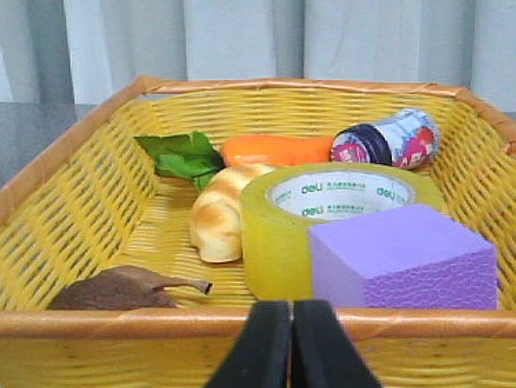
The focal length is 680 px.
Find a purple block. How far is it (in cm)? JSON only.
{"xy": [406, 256], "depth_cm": 26.8}
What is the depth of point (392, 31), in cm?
71.5
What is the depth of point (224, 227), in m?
0.394
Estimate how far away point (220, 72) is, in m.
0.740
